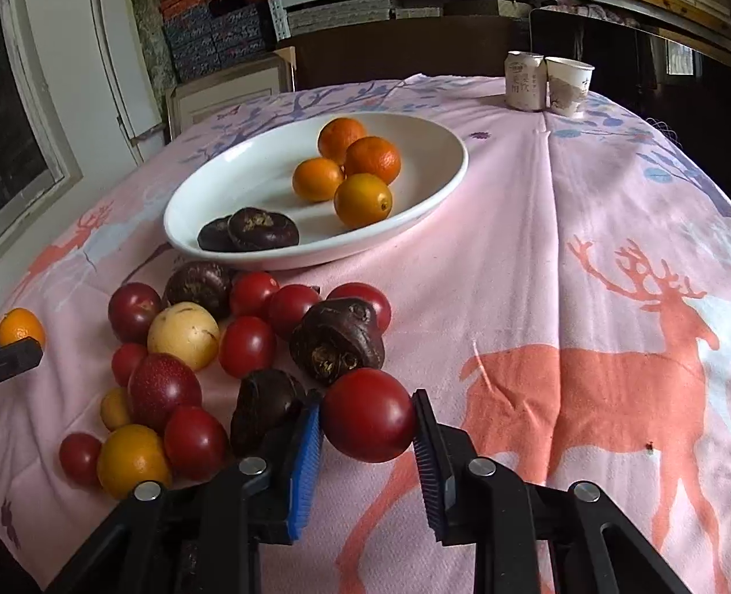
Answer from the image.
[request] How much more distant than the white plate at (228, 189) is pixel (292, 104) in centimeters?
[reply] Approximately 28.4 centimeters
[request] Tell me how far into the scene the can at (525, 80) sits, measured from the camera. Measure in centimeters.
[reply] Approximately 40.3 centimeters
[request] Estimate how far pixel (280, 379) lies from the can at (525, 80) in the physical scene. Measure in centimeters.
[reply] Approximately 51.2 centimeters
[request] which of the red tomato at (368, 422) and pixel (280, 379) does the camera see from farther away
[reply] Pixel (280, 379)
[request] What's nearer the camera in this picture, pixel (379, 471) or pixel (315, 115)?
[reply] Pixel (379, 471)
